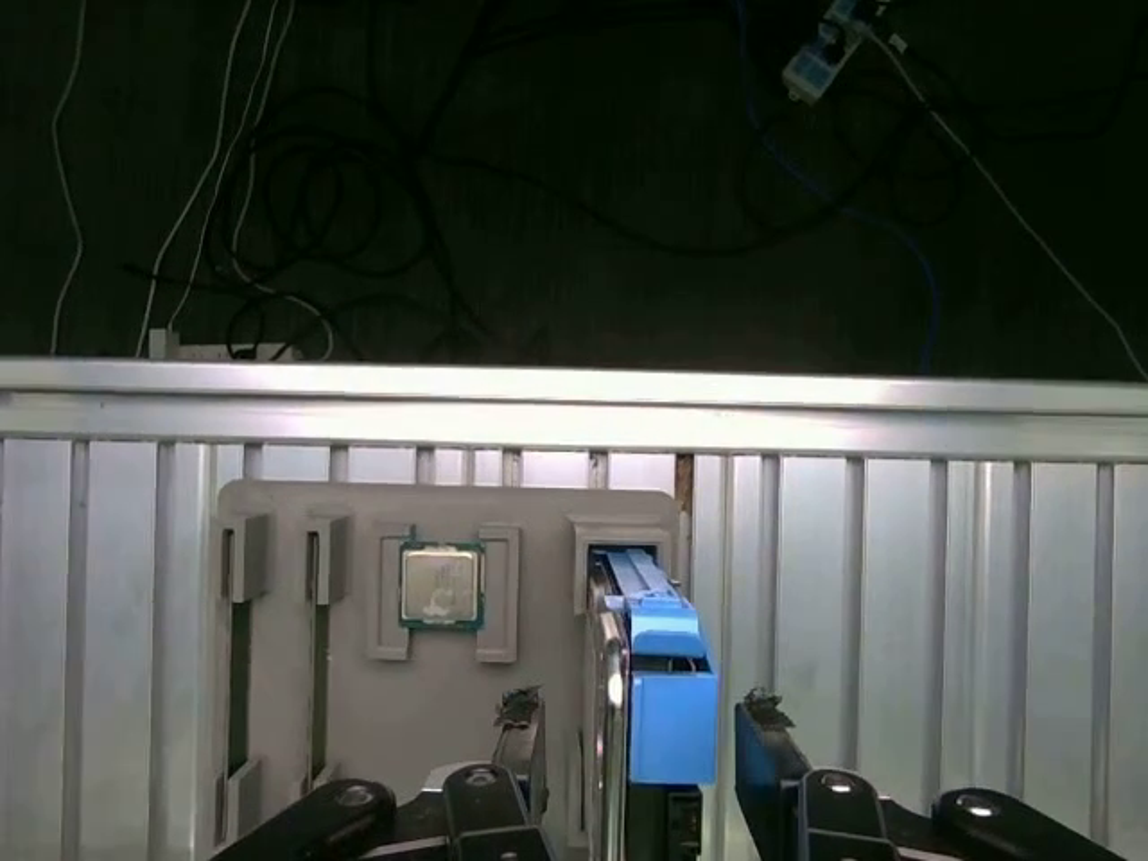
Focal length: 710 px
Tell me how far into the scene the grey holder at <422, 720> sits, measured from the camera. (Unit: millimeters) 317
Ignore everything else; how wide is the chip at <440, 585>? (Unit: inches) 1.4
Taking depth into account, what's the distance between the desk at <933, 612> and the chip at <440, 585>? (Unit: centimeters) 22.8
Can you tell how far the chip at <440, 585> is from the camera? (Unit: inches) 12.1
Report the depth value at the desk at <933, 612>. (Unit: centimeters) 32.9
